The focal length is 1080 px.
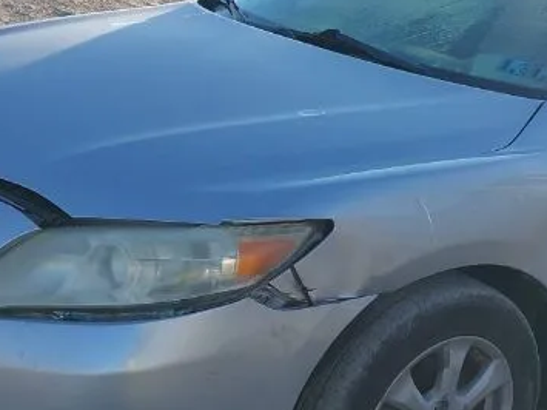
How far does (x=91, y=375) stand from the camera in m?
2.16

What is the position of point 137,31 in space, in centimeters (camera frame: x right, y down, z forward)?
(-41, -53, 343)

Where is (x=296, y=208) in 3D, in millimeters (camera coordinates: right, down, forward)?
(49, 8, 2273)

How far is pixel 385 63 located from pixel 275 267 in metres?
1.02

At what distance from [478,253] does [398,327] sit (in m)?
0.29

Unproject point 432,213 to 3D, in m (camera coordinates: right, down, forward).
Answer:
(0.36, 0.02, 2.44)

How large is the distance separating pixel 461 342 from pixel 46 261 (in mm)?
1002

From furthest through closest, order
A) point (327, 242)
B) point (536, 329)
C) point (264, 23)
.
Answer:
point (264, 23) > point (536, 329) > point (327, 242)

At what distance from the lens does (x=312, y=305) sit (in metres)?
2.30

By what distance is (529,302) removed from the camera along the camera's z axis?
2.81 metres

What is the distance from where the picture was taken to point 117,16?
3751 mm

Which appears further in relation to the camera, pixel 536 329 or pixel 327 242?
pixel 536 329

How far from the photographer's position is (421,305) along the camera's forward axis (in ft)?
8.14

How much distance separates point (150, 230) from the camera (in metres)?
2.22

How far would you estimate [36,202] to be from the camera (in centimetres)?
229

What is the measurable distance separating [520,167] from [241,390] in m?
0.90

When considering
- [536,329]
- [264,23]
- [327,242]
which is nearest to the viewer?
[327,242]

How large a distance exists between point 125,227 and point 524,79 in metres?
1.29

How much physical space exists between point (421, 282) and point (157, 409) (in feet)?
2.30

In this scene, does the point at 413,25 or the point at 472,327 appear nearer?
the point at 472,327

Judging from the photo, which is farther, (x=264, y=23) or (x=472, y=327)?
(x=264, y=23)

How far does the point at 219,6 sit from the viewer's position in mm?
3883

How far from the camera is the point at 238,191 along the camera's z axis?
2278mm
